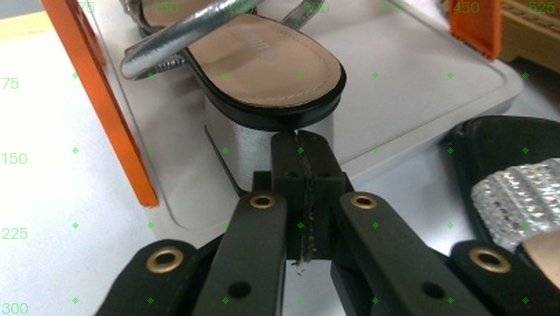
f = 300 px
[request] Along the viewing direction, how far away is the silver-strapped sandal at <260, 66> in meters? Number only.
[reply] 0.114
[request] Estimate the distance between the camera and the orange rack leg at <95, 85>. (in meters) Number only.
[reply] 0.109
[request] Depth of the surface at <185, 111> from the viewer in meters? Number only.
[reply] 0.166
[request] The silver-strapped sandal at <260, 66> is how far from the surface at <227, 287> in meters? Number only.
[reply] 0.085
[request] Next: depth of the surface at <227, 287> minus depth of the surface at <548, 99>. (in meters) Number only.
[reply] -0.150
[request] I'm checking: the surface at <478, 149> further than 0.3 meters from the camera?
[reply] no
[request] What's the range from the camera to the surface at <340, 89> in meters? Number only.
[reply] 0.108
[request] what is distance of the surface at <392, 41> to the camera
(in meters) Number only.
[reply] 0.217
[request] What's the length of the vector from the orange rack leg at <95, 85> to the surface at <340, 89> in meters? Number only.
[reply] 0.090
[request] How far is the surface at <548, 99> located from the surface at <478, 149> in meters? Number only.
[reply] 0.101
